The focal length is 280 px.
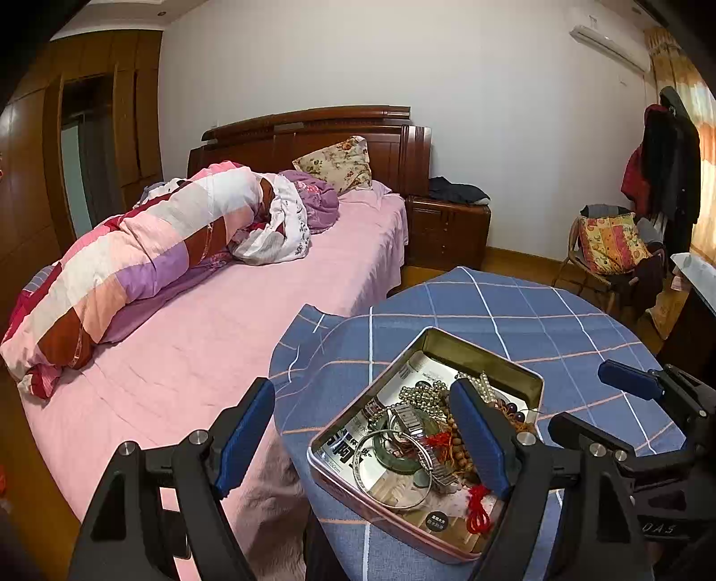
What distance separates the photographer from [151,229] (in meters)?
0.588

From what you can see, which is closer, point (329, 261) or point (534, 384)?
point (534, 384)

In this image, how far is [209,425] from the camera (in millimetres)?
379

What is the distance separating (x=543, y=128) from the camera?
1322mm

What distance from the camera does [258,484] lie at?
0.309 meters

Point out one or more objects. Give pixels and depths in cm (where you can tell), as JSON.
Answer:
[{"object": "green bangle", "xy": [394, 450]}, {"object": "metal watch band", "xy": [411, 420]}, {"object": "cushion", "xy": [607, 243]}, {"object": "open pink tin", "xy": [484, 355], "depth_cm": 27.4}, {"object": "silver bangle", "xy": [389, 484]}, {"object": "wooden nightstand", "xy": [448, 224], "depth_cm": 158.0}]

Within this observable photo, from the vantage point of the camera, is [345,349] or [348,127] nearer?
[345,349]

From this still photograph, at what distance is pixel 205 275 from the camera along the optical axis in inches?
30.27

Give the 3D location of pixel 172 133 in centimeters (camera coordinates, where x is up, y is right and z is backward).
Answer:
(179.6, -192.6, -190.0)

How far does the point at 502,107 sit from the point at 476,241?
1.044 meters

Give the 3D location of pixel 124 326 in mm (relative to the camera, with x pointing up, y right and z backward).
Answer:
(-47, -630, -532)

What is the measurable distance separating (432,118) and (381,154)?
1.606ft

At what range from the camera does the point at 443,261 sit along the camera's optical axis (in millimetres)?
1709

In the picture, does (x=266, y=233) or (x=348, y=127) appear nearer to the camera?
(x=266, y=233)

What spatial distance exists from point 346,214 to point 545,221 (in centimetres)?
157.3

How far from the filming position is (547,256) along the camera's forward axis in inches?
73.23

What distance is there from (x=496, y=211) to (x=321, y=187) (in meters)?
1.372

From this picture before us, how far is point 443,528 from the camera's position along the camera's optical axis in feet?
0.512
